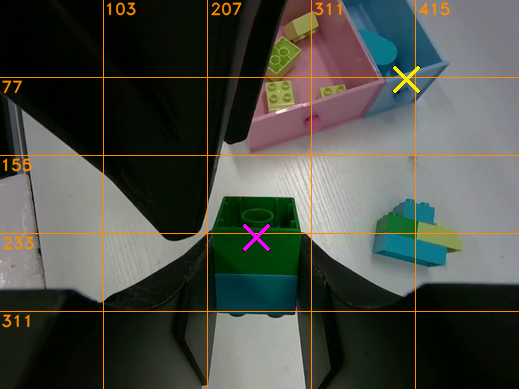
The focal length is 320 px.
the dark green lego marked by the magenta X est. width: 0.031 m.
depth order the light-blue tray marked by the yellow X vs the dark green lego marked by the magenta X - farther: The light-blue tray.
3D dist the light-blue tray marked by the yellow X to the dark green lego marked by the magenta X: 0.302 m.
